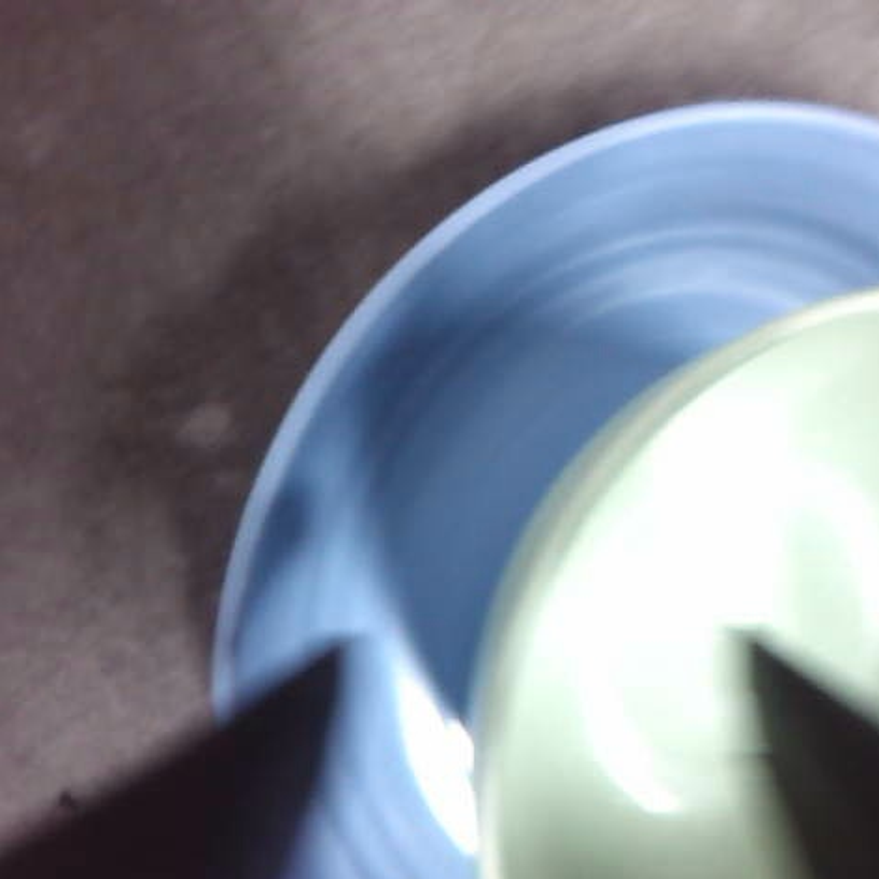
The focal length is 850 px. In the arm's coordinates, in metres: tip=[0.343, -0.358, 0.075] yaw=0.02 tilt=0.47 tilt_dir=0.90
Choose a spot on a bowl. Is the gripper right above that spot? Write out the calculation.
Bowl: pixel (870, 562)
Where the gripper would land: (538, 640)
Error right in the image ≈ 0.081 m
Error up in the image ≈ 0.005 m
Image right, in the arm's axes = (cos(yaw), sin(yaw)) = (cos(0.02), sin(0.02)) = (1.000, 0.020)
Image up, in the arm's axes = (-sin(yaw), cos(yaw)) = (-0.020, 1.000)
Move = error right × image right + error up × image up = 0.081 × (1.000, 0.020) + 0.005 × (-0.020, 1.000) = (0.081, 0.007) m
Goal = tip + move = (0.343, -0.358) + (0.081, 0.007) = (0.424, -0.351) m
Distance to move = √(0.081² + 0.007²) = 0.081 m
Lined up (within 0.02 m)? 0.081 ≥ 0.02, so no
